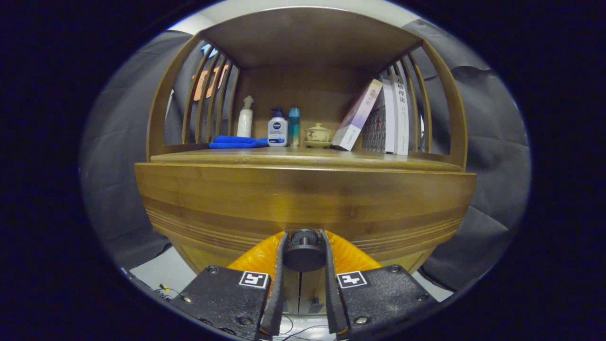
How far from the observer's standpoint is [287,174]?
143 millimetres

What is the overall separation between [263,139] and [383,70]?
0.519m

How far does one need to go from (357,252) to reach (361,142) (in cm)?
46.2

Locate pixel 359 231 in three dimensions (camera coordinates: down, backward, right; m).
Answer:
(0.078, -0.157, 0.060)

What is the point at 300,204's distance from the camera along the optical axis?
0.149 metres

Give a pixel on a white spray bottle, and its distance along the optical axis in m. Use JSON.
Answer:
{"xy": [245, 118], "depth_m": 0.423}

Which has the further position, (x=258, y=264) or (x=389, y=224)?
(x=389, y=224)

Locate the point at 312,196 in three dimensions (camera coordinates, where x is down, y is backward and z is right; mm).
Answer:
(27, -148, 5)

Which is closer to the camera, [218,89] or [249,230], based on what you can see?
[249,230]

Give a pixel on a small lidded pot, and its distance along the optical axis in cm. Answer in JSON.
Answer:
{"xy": [317, 133], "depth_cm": 41.0}

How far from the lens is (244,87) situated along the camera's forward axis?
436mm

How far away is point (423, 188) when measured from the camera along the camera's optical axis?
148mm

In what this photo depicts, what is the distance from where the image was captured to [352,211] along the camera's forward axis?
5.99 inches

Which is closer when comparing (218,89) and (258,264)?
(258,264)

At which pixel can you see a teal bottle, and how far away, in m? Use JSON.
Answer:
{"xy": [293, 126], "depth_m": 0.450}

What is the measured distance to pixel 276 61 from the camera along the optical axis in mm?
383

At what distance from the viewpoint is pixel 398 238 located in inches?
6.35

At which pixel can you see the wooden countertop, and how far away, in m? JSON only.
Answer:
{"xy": [303, 158], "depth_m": 0.148}

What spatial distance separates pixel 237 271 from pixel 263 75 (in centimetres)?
61.1

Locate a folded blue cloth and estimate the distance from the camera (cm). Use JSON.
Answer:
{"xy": [236, 141], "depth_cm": 34.6}

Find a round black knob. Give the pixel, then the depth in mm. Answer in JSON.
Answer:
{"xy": [304, 251], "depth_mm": 103}

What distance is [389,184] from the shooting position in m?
0.147

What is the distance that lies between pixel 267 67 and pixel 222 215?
57.6 cm
